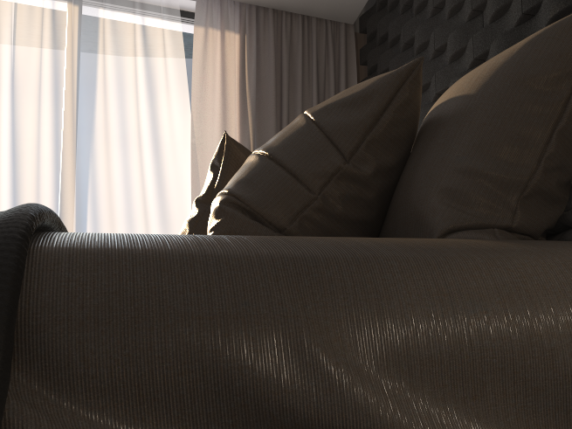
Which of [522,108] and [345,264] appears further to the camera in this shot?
[522,108]

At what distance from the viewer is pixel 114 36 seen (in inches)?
169

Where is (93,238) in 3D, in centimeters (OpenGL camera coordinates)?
(-20, -3, -85)

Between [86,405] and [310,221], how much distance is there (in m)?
0.81

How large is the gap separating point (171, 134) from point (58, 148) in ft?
1.88

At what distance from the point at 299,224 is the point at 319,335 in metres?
0.72

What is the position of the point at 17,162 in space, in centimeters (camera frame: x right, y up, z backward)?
(-130, 25, -396)

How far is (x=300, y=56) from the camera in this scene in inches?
180

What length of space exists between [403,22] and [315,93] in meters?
0.81

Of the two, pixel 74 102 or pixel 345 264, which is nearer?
pixel 345 264

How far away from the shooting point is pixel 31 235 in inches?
30.6

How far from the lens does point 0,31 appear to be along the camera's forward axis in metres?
4.12

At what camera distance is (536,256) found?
890 mm

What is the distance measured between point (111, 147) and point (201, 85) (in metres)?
0.60

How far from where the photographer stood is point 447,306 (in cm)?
80

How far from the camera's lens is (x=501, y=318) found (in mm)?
802

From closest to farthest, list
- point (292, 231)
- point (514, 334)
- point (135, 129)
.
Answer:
point (514, 334)
point (292, 231)
point (135, 129)

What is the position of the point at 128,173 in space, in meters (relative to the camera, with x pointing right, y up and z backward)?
(-0.81, 0.21, -4.15)

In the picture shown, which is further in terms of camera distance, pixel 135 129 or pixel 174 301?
pixel 135 129

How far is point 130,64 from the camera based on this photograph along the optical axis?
4.25m

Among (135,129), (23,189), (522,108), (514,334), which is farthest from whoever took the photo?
(135,129)

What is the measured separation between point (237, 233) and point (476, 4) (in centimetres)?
189

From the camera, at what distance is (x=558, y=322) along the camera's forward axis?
81cm
